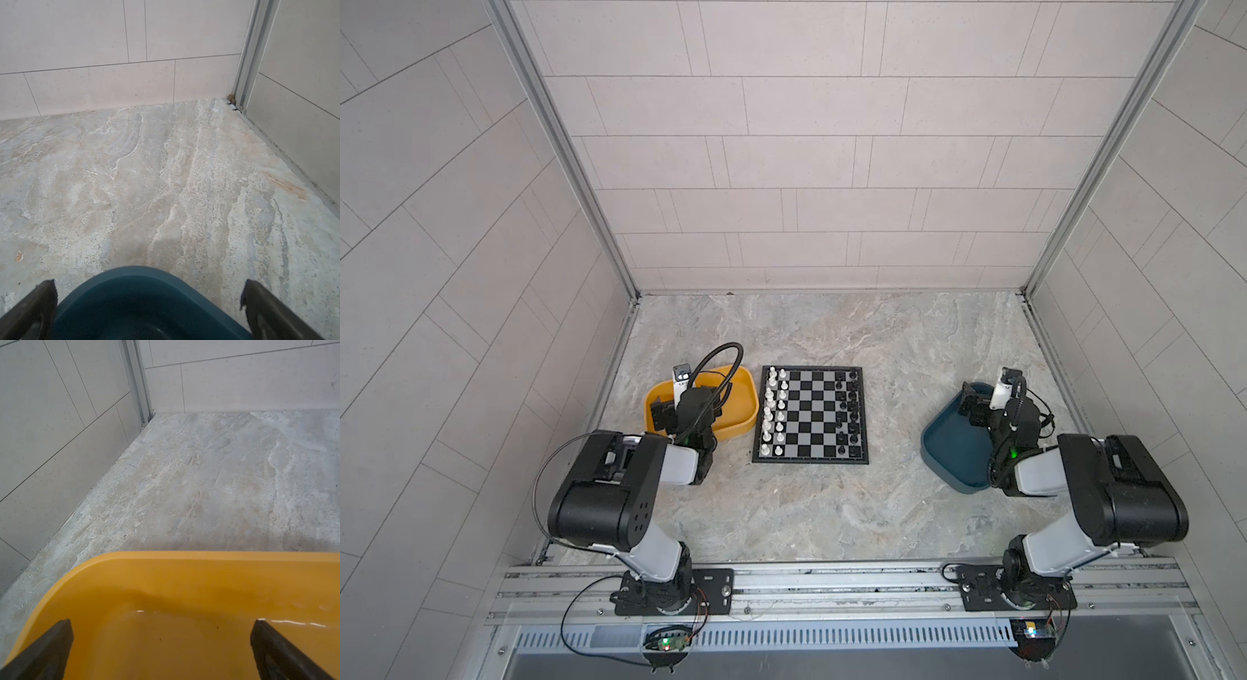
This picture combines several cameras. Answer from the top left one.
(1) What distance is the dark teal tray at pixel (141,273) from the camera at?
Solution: ~109 mm
